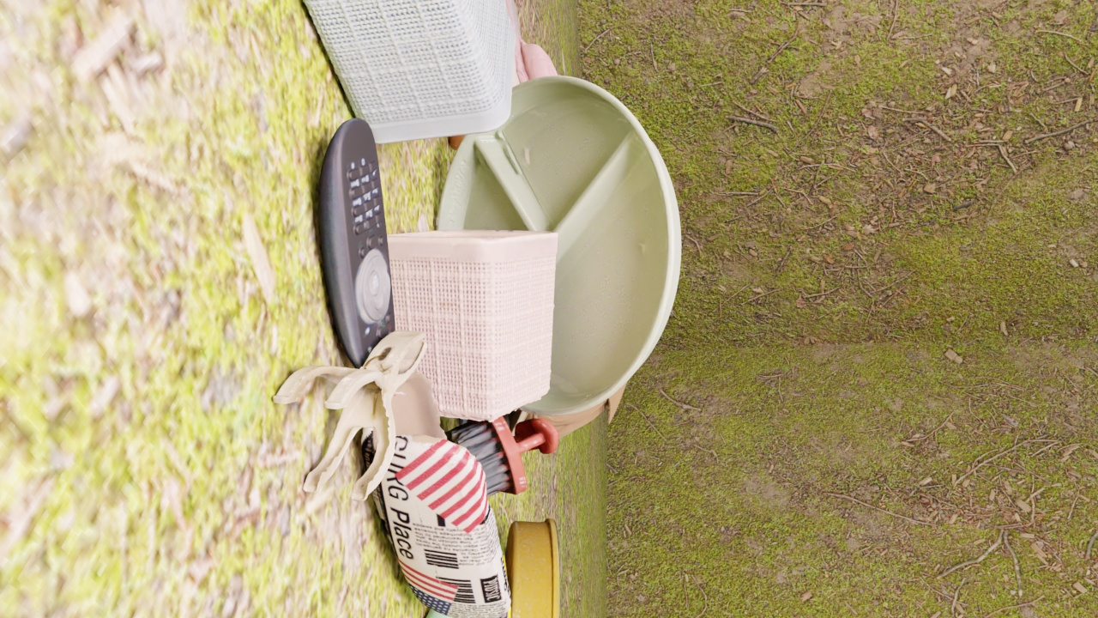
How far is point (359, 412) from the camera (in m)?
0.36
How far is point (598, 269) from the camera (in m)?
0.53
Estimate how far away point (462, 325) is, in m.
0.46
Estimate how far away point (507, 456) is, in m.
0.52
